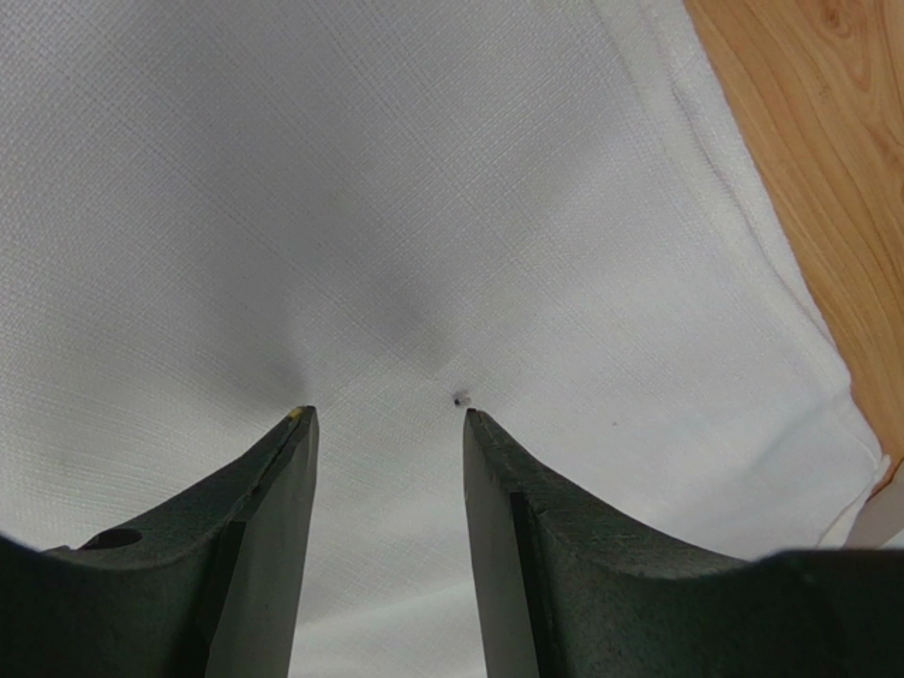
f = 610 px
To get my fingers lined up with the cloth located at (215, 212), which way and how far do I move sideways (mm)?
Roughly 35 mm left for the cloth located at (215, 212).

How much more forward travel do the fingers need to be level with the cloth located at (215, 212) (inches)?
The cloth located at (215, 212): 0.7 in.

